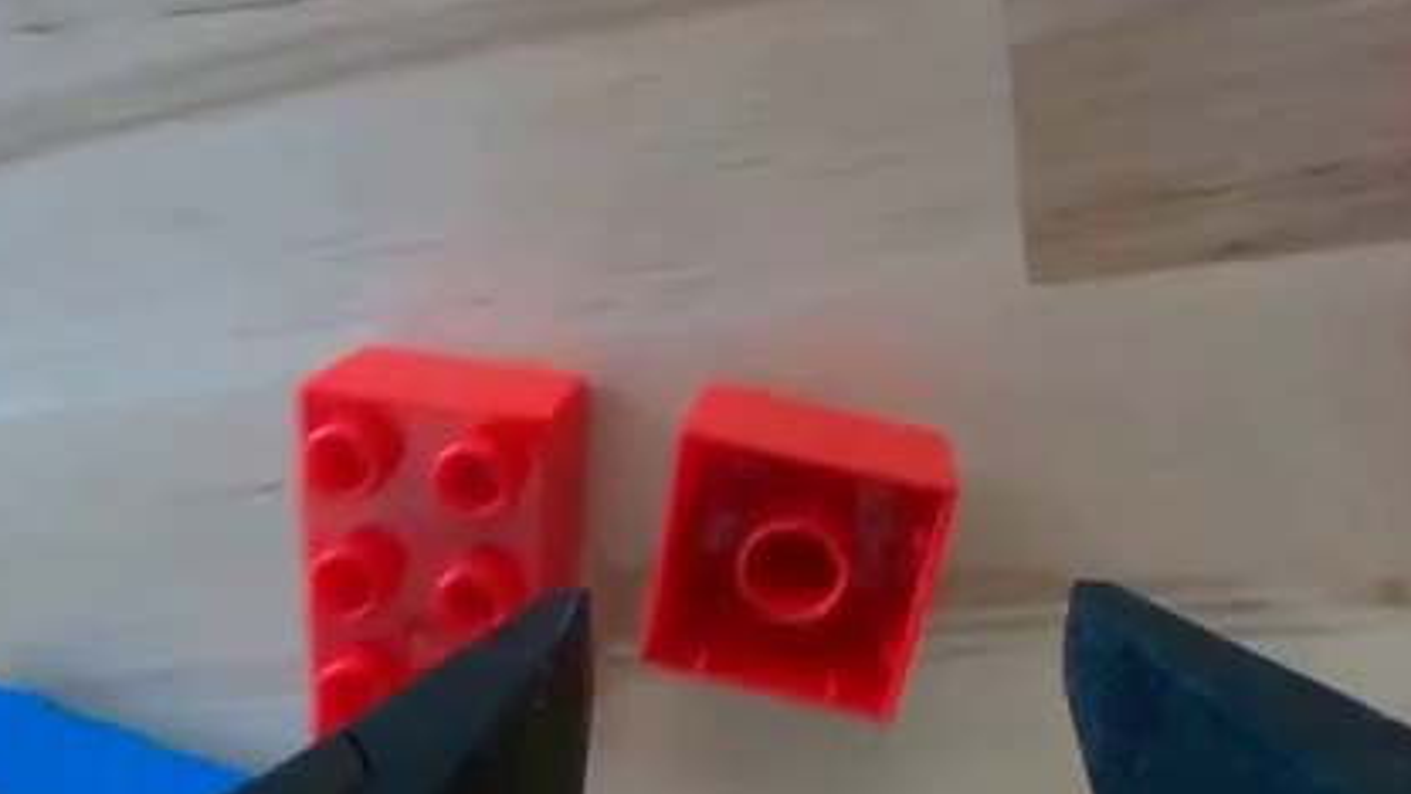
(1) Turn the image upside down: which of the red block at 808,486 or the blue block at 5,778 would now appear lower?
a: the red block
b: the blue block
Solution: a
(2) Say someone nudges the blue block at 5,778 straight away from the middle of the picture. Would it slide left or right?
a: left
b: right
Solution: a
